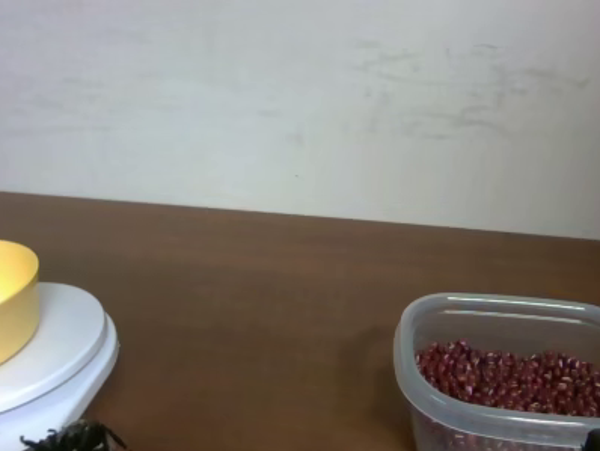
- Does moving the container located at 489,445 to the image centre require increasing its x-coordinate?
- No
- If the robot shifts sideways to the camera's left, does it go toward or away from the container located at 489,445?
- Away from
